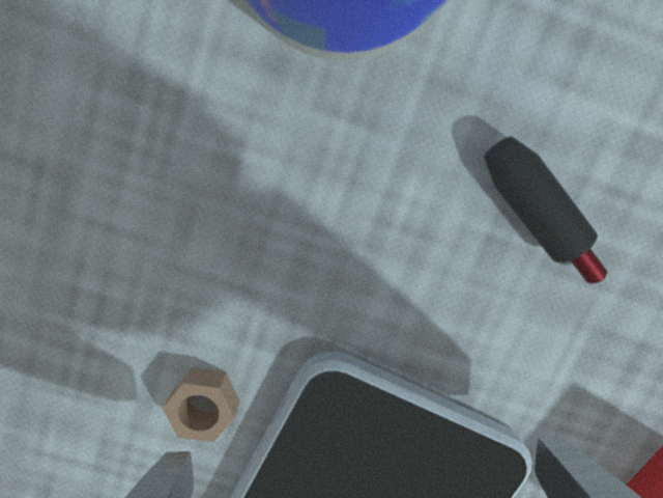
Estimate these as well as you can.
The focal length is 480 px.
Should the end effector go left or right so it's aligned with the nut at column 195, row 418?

left

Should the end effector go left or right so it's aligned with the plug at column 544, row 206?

right

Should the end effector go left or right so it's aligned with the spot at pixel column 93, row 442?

left

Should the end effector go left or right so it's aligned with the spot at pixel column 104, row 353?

left

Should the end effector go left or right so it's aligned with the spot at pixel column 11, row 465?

left

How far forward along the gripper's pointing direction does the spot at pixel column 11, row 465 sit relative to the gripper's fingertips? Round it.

2 cm

